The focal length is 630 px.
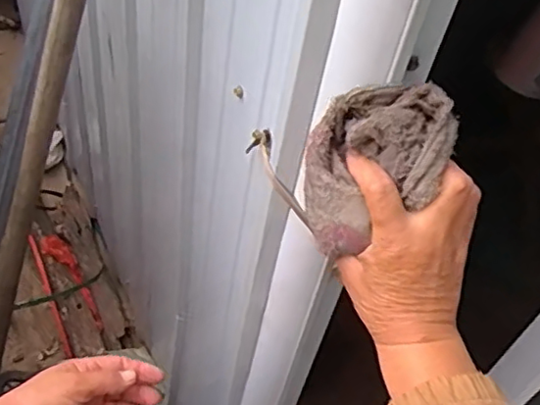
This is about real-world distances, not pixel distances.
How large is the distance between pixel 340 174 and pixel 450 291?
0.369 feet

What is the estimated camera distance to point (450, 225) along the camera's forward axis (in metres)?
0.437

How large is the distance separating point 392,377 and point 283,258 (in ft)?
0.669

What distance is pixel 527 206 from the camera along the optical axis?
1.469 meters

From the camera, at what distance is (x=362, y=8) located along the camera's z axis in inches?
16.38

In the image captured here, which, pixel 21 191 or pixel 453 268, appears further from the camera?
pixel 21 191

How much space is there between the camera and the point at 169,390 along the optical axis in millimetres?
1354

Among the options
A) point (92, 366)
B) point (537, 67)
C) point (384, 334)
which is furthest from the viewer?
point (537, 67)

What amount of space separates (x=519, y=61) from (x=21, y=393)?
1313 millimetres

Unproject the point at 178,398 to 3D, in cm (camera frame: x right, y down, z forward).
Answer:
(-19.7, 42.1, 134.3)

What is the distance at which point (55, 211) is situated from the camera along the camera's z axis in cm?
170.3

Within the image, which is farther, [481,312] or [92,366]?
[481,312]

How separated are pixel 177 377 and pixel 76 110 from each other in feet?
2.356

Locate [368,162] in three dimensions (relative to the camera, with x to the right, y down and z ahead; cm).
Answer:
(6.8, -2.8, 44.2)

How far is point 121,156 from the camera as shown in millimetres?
1360

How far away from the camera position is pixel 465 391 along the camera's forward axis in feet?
1.345

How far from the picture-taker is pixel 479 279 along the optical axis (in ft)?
5.149

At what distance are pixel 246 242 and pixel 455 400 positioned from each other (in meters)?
0.336

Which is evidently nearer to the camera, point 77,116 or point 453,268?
point 453,268

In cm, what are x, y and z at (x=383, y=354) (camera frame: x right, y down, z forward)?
(8.0, 10.7, 45.1)

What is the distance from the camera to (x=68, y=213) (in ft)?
5.558

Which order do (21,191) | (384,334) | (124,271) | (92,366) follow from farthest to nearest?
1. (124,271)
2. (21,191)
3. (92,366)
4. (384,334)

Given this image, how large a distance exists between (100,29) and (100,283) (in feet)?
2.364
